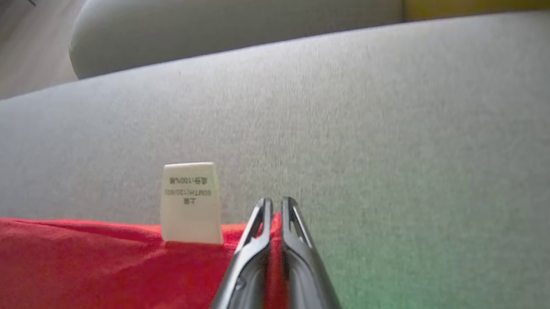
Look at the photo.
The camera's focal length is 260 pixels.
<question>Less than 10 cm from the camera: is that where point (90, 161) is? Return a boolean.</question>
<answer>False</answer>
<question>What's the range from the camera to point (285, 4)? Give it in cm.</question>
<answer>Maybe 37.2 cm.</answer>
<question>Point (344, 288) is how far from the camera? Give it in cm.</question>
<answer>About 11.9 cm from the camera.</answer>
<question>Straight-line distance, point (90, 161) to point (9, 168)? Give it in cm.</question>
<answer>Straight line: 11.1 cm.</answer>
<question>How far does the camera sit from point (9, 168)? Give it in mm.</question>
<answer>The depth is 242 mm.</answer>
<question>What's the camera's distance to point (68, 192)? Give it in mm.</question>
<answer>About 199 mm from the camera.</answer>
